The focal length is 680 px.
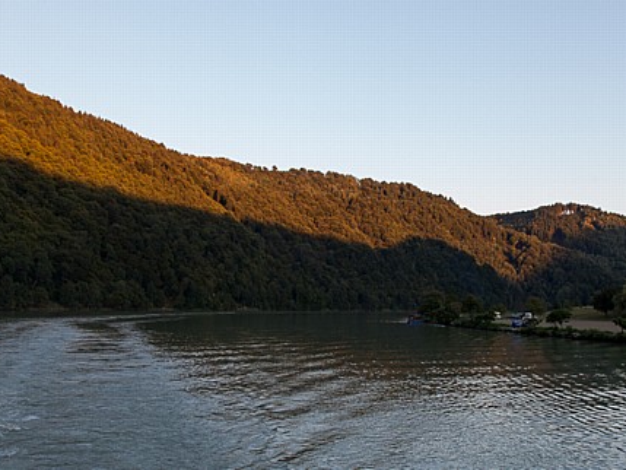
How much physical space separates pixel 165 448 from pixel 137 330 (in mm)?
56047

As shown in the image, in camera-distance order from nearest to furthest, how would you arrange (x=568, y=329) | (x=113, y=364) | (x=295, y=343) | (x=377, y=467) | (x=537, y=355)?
(x=377, y=467), (x=113, y=364), (x=537, y=355), (x=295, y=343), (x=568, y=329)

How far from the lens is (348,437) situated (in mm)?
21113

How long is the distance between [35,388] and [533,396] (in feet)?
71.4

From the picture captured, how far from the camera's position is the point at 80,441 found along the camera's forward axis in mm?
20738

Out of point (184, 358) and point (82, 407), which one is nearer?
point (82, 407)

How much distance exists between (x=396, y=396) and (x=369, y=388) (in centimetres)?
226

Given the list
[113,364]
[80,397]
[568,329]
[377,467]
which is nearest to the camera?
[377,467]

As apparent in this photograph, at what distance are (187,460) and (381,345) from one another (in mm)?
43532

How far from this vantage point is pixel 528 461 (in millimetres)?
18036

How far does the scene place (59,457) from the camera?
62.0 ft

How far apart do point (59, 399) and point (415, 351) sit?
3278cm

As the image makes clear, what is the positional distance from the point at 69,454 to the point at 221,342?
41.6 m

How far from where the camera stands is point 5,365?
125ft

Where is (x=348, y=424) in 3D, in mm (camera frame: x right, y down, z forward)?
(1219, 6473, 23145)

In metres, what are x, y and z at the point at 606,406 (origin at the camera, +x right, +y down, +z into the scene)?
(11.73, 6.89, 26.01)

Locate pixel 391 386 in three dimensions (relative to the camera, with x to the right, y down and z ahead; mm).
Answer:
(3866, 7387, 32803)

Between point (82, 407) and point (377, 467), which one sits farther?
point (82, 407)

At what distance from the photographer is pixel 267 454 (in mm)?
18933

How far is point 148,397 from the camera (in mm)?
28702

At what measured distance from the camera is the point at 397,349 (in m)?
56.3

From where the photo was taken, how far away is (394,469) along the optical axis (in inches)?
684

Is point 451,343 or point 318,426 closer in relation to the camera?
point 318,426
